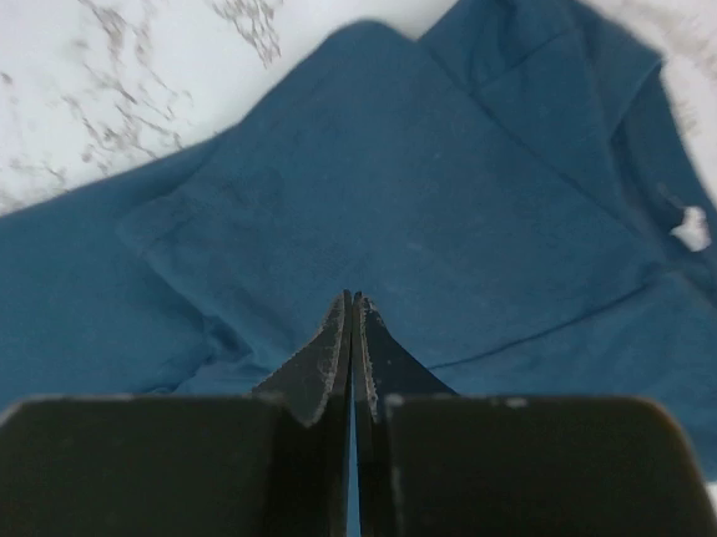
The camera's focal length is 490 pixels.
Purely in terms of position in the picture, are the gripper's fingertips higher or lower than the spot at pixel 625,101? The gripper's fingertips are lower in the picture.
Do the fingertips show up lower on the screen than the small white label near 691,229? Yes.
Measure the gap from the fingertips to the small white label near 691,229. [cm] The small white label near 691,229 sits 18.4 cm from the gripper's fingertips.
